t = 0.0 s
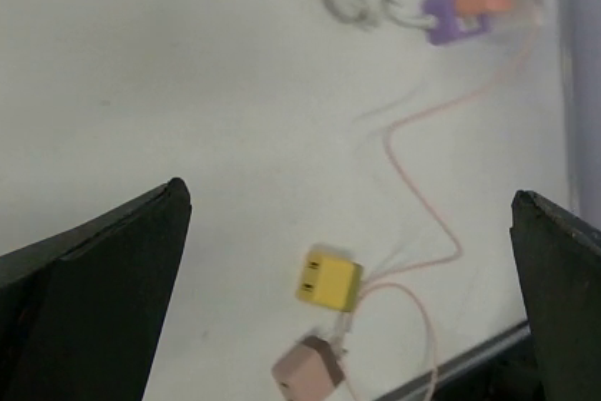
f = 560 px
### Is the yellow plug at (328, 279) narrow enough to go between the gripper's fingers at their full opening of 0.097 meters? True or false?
true

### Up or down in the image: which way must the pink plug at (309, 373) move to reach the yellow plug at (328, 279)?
up

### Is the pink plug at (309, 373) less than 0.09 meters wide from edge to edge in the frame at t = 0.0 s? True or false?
true

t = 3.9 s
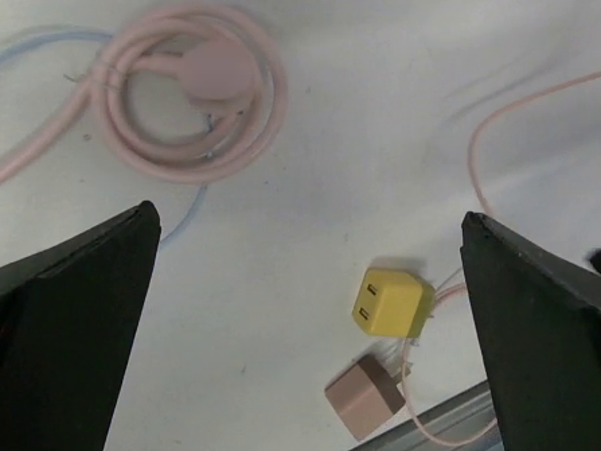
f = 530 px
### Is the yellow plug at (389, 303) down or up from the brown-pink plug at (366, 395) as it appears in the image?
up

